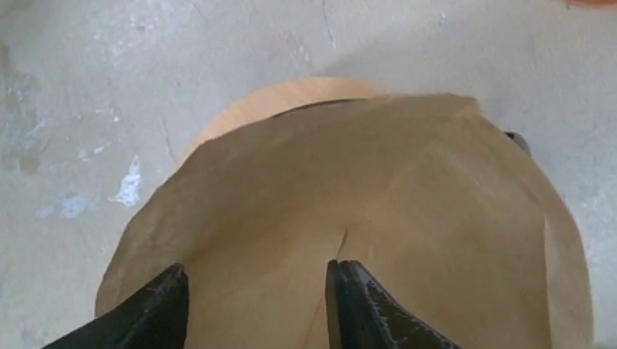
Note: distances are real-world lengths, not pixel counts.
A straight line from pixel (574,299) to pixel (279,10) would be 8.5 inches long.
A straight line from pixel (511,102) to pixel (545,278) would be 7.2 inches long.
A straight line from pixel (489,45) to pixel (557,17) would be 1.4 inches long.
